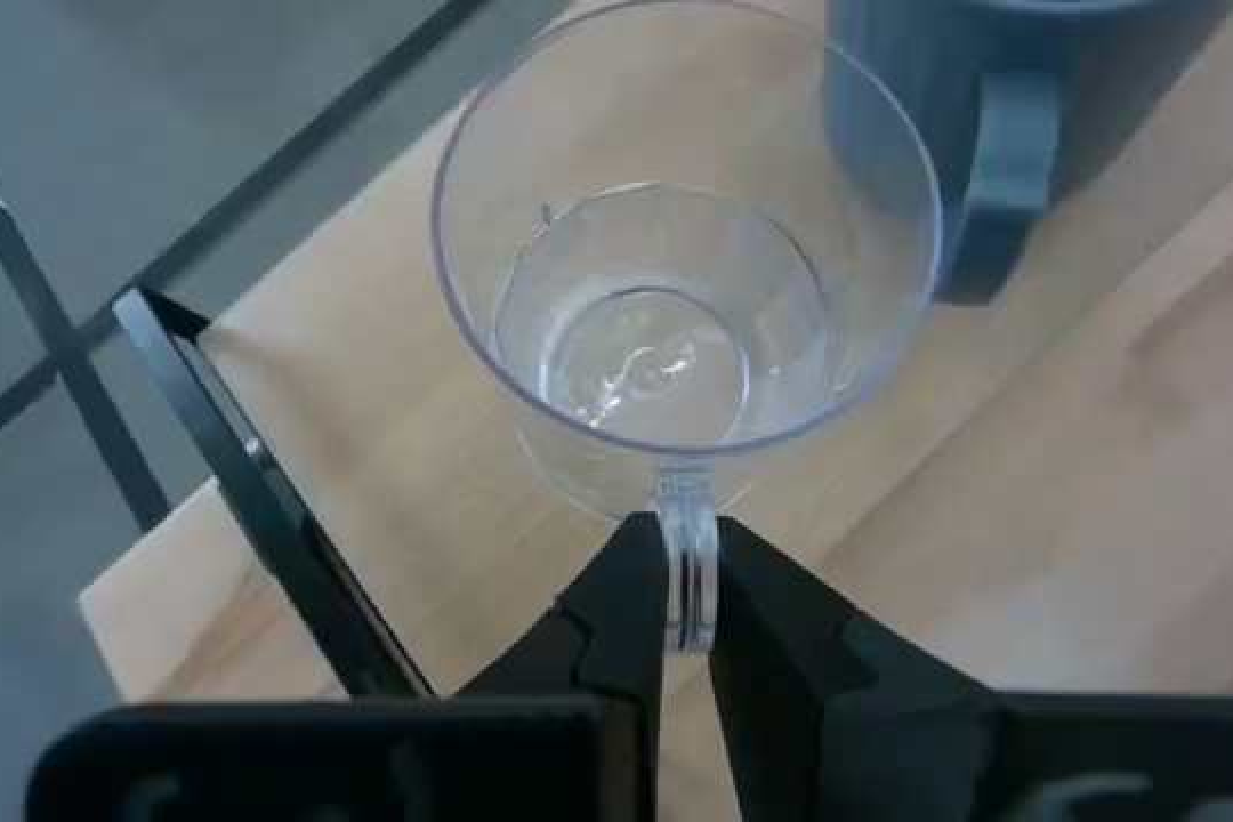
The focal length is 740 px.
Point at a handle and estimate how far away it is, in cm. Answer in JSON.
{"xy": [1019, 135], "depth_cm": 13.8}
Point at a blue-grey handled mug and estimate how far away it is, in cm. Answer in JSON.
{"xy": [1028, 81], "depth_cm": 14.0}
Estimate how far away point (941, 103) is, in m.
0.158
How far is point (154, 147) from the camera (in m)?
1.686
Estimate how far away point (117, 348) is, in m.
1.555
